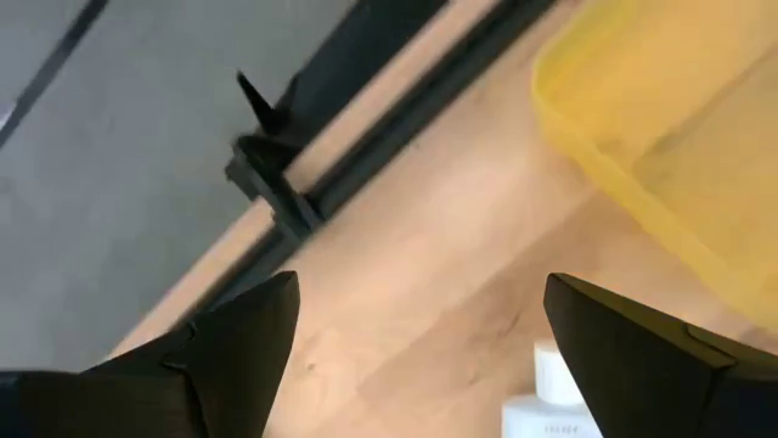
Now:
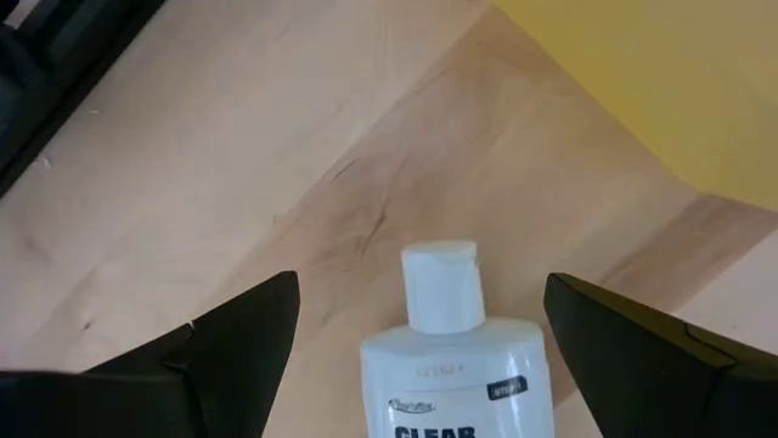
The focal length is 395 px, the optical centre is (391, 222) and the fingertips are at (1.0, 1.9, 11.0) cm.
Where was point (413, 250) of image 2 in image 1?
[542, 349]
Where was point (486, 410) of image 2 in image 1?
out of view
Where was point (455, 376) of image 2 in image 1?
[571, 434]
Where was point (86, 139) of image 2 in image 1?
[325, 252]
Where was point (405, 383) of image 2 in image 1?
[535, 435]
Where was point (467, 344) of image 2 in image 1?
[580, 414]
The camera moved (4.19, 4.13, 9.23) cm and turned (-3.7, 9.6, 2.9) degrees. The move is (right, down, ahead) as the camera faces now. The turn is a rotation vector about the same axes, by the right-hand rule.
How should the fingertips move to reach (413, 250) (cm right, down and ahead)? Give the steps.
In image 1: (542, 349)
Lens distortion: small
Without the rotation = (542, 349) rotated by (3.7, -9.6, -2.9) degrees = (473, 310)
Shift in x = 473 − 413 = 60 px
Pixels from centre = 473 − 391 = 82 px
Depth = (focal length × move right − pixels from centre × move ahead) ÷ shift = (395 × 4.19 − 82 × 9.23) ÷ 60 = (1655.05 − 756.86) ÷ 60 = 898.19 ÷ 60 = 15.0 cm
Right of the camera = (x − centre x) × depth ÷ focal length = (413 − 391) × 15.0 ÷ 395 = 0.8 cm
Down from the camera = (y − centre y) × depth ÷ focal length = (250 − 222) × 15.0 ÷ 395 = 1.1 cm
From the fingertips = (right, down, depth) − fingertips = (0.8, 1.1, 15.0) − (1.0, 1.9, 11.0) = (-0.2, -0.8, 4.0) cm
Between the fingers? no
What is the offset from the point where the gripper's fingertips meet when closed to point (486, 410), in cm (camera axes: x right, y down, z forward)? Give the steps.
In image 1: out of view, so can't triangulate
Depth by eye ≈ 13.4 cm
Right of the camera = (x − centre x) × depth ÷ focal length = (486 − 391) × 13.4 ÷ 395 = 3.2 cm
Down from the camera = (y − centre y) × depth ÷ focal length = (410 − 222) × 13.4 ÷ 395 = 6.4 cm
From the fingertips = (right, down, depth) − fingertips = (3.2, 6.4, 13.4) − (1.0, 1.9, 11.0) = (2.2, 4.5, 2.4) cm
Between the fingers? no
